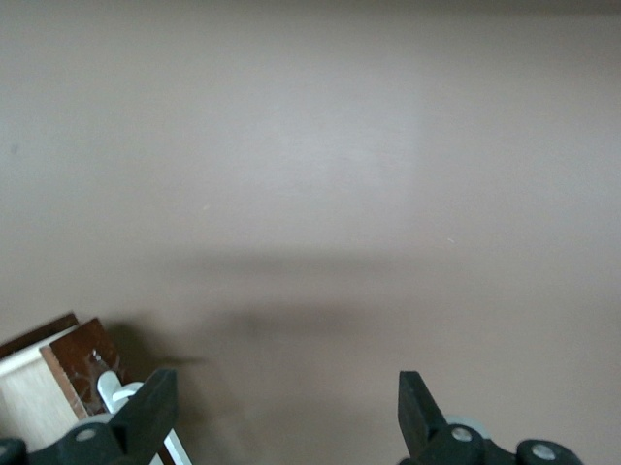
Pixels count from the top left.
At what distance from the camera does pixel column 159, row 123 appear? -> approx. 48.6cm
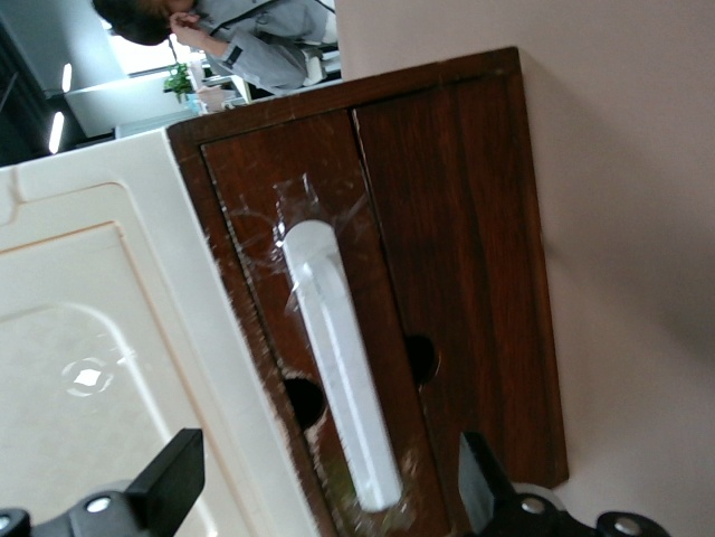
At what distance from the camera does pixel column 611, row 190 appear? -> approx. 23.7cm
